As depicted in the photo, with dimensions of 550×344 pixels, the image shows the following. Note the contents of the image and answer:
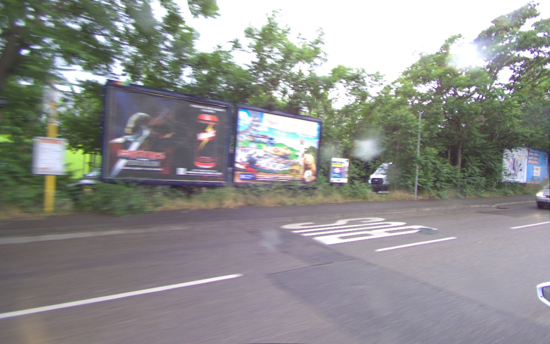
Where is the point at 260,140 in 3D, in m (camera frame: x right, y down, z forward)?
(-0.60, -1.20, 10.40)

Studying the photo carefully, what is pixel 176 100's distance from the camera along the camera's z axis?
29.3 ft

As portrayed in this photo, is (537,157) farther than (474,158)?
Yes

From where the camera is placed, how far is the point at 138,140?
845 cm

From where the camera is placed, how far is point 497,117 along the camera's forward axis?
15.7 m

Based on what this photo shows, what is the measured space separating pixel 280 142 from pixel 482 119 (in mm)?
14766

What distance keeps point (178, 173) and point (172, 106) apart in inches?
80.2

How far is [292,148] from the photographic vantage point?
1110 cm

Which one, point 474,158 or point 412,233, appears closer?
point 412,233

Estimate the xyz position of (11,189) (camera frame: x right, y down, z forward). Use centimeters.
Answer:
(-644, 35, 684)

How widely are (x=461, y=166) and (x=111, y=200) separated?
687 inches

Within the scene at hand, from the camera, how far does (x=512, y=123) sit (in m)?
15.9

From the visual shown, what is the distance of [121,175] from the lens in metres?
8.23

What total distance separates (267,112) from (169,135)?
3571mm

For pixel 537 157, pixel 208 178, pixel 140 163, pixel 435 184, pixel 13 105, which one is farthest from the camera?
pixel 537 157

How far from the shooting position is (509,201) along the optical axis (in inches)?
622

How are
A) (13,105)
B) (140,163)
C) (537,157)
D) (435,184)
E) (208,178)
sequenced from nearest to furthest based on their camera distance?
(13,105) < (140,163) < (208,178) < (435,184) < (537,157)

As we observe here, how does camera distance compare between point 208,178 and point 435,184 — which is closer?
point 208,178

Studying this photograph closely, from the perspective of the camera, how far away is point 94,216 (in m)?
7.01

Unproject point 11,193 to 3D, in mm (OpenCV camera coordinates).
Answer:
(-6335, 452, 6712)

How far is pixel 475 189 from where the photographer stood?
654 inches

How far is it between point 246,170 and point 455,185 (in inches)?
524

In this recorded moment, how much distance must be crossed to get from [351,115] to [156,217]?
8810mm
